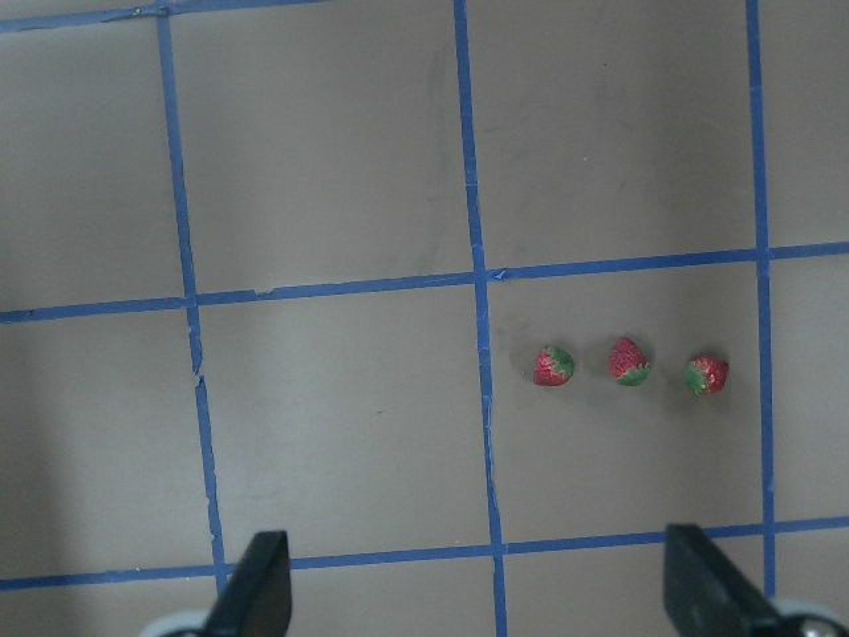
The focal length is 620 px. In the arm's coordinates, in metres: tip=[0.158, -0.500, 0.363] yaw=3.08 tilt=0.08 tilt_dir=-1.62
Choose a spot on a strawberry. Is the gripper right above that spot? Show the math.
Strawberry: pixel (629, 365)
Where the gripper would land: (446, 377)
Error right in the picture ≈ 0.146 m
Error up in the picture ≈ 0.010 m
Picture right, in the arm's axes = (cos(yaw), sin(yaw)) = (cos(3.08), sin(3.08)) = (-0.998, 0.062)
Picture up, in the arm's axes = (-sin(yaw), cos(yaw)) = (-0.062, -0.998)
Move = error right · picture right + error up · picture up = 0.146 · (-0.998, 0.062) + 0.010 · (-0.062, -0.998) = (-0.146, -0.001) m
Target = tip + move = (0.158, -0.500) + (-0.146, -0.001) = (0.012, -0.501) m
Distance to move = √((-0.146)² + (-0.001)²) = 0.146 m
Lined up (within 0.02 m)? 0.146 ≥ 0.02, so no
